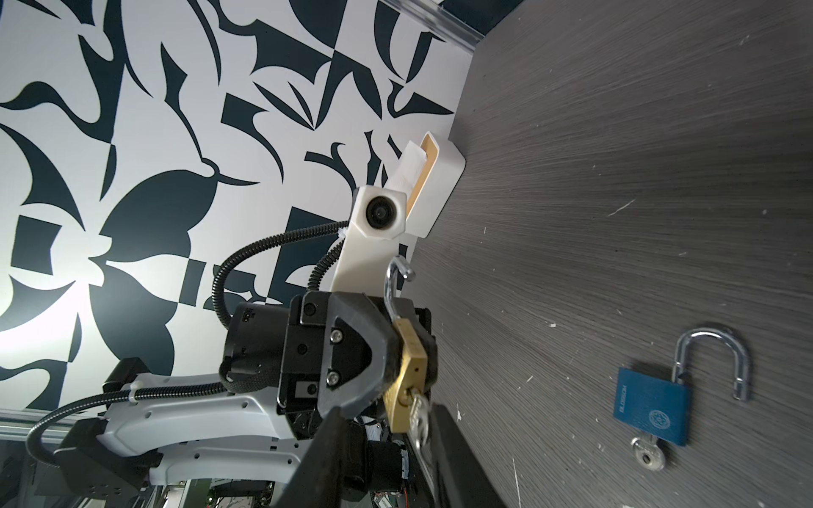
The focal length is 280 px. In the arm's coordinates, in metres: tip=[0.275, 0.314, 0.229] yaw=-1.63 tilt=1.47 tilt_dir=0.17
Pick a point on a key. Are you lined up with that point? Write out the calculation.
Key: at (418, 411)
Where the gripper would land if lowered vertically: (746, 487)
Error right in the picture ≈ 0.000 m
Error up in the picture ≈ 0.005 m
Picture right, in the arm's axes = (cos(yaw), sin(yaw)) = (cos(-1.63), sin(-1.63)) = (-0.059, -0.998)
Picture up, in the arm's axes = (-sin(yaw), cos(yaw)) = (0.998, -0.059)
Move = error right × picture right + error up × picture up = 0.000 × (-0.059, -0.998) + 0.005 × (0.998, -0.059) = (0.005, 0.000) m
Goal = tip + move = (0.275, 0.314) + (0.005, 0.000) = (0.280, 0.314) m
Length of the move = √(0.005² + 0.000²) = 0.005 m
Lined up (within 0.02 m)? 0.005 < 0.02, so yes
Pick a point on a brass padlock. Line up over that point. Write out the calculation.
Brass padlock: at (407, 374)
Where the gripper would land if lowered vertically: (746, 487)
Error right in the picture ≈ 0.002 m
Error up in the picture ≈ 0.016 m
Picture right, in the arm's axes = (cos(yaw), sin(yaw)) = (cos(-1.63), sin(-1.63)) = (-0.059, -0.998)
Picture up, in the arm's axes = (-sin(yaw), cos(yaw)) = (0.998, -0.059)
Move = error right × picture right + error up × picture up = 0.002 × (-0.059, -0.998) + 0.016 × (0.998, -0.059) = (0.016, -0.003) m
Goal = tip + move = (0.275, 0.314) + (0.016, -0.003) = (0.291, 0.311) m
Length of the move = √(0.016² + (-0.003)²) = 0.016 m
Lined up before moving (within 0.02 m)? 0.016 < 0.02, so yes
